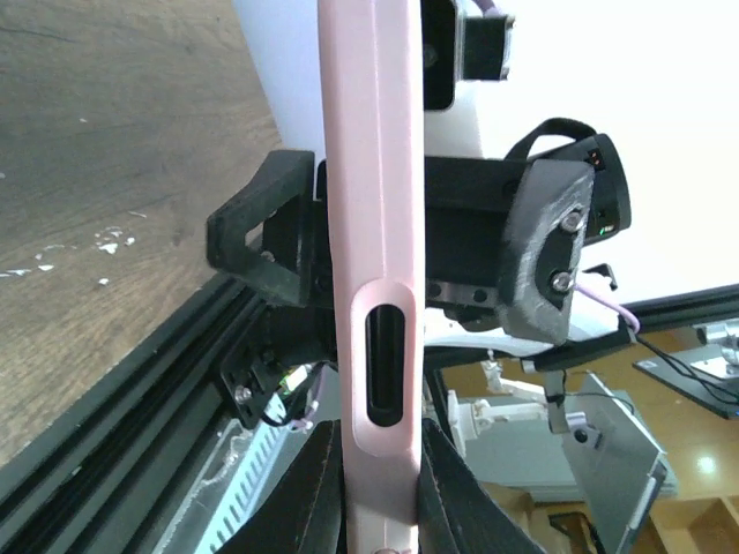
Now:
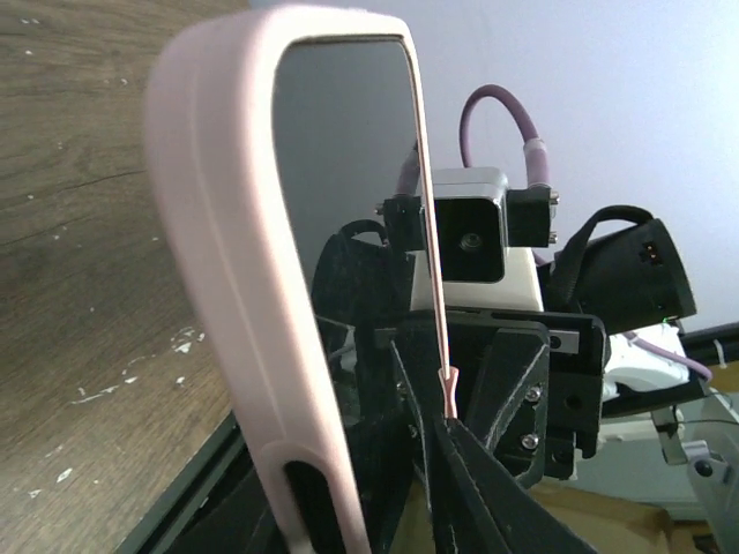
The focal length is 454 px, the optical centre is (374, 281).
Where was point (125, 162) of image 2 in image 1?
[51, 22]
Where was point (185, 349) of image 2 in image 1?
[111, 249]
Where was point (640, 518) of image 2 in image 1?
[506, 501]
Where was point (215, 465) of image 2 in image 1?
[136, 382]
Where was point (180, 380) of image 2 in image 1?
[103, 281]
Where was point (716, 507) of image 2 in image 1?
[587, 469]
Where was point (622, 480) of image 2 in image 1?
[497, 467]
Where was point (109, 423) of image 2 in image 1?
[16, 309]
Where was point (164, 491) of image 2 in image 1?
[78, 398]
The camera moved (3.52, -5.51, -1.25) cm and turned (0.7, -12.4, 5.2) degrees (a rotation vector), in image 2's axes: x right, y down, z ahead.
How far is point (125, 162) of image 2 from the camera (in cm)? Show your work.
In image 1: (51, 22)
Lens distortion: small
With the camera's turn undone = (51, 22) rotated by (-0.7, 12.4, -5.2) degrees = (164, 82)
Shift in y = 82 - 162 = -80 px
Pixels from centre = 82 - 281 = -199 px
Depth = (focal length · move down - pixels from centre · move ahead) / shift = (454 · (-5.51) - (-199) · (-1.25)) / (-80) = (-2501.54 - 248.75) / (-80) = -2750.29 / (-80) = 34.4 cm
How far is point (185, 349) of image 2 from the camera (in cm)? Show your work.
In image 1: (111, 249)
Lens distortion: small
With the camera's turn undone = (111, 249) rotated by (-0.7, 12.4, -5.2) degrees = (228, 275)
Shift in y = 275 - 349 = -74 px
Pixels from centre = 275 - 281 = -6 px
Depth = (focal length · move down - pixels from centre · move ahead) / shift = (454 · (-5.51) - (-6) · (-1.25)) / (-74) = (-2501.54 - 7.5) / (-74) = -2509.04 / (-74) = 33.9 cm
